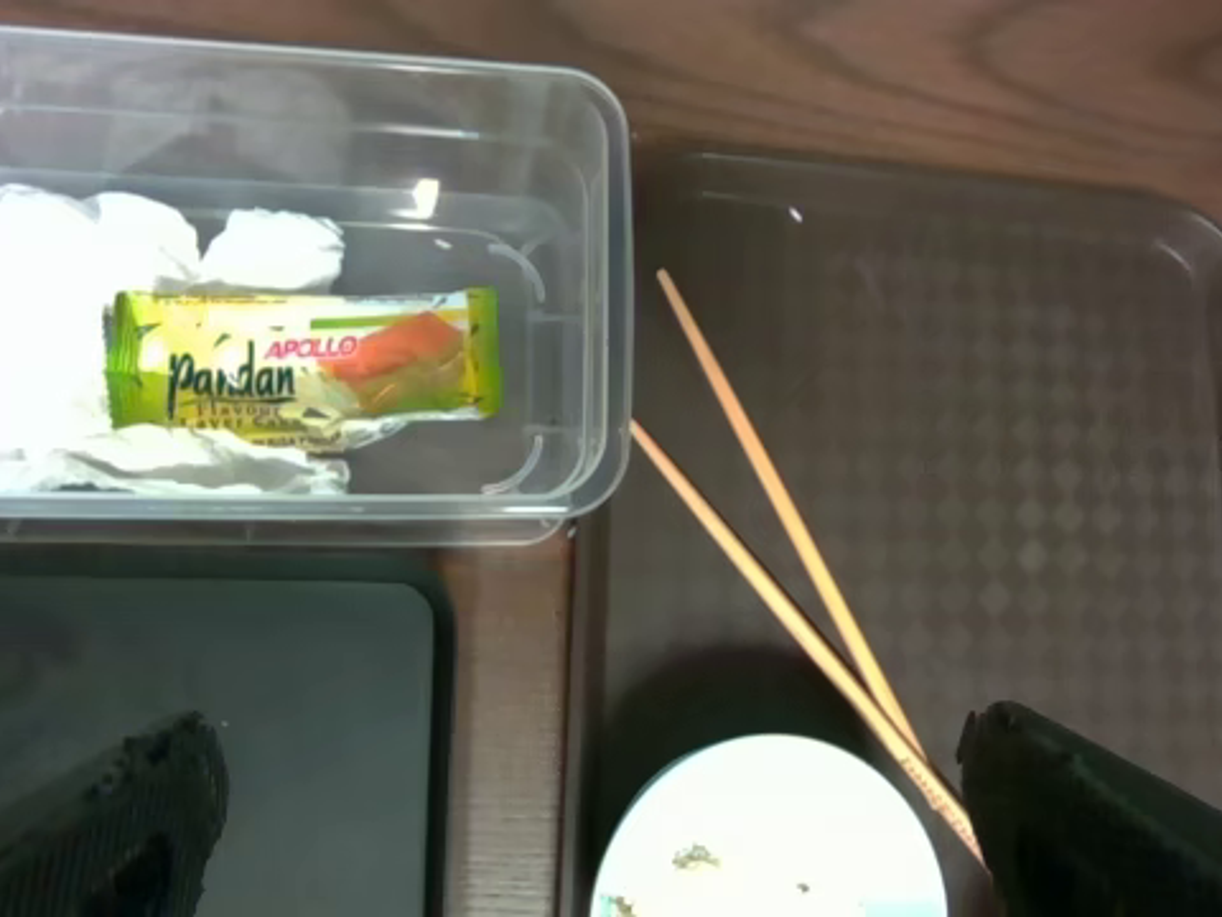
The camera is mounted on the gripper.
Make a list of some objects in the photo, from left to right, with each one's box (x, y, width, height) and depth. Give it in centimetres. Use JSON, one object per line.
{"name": "yellow green snack packet", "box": [107, 288, 395, 163], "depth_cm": 28.4}
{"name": "white plate", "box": [591, 736, 356, 181], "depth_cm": 30.3}
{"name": "wooden chopstick", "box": [631, 420, 352, 441], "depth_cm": 32.3}
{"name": "wooden chopstick", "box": [657, 270, 267, 489], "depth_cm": 33.9}

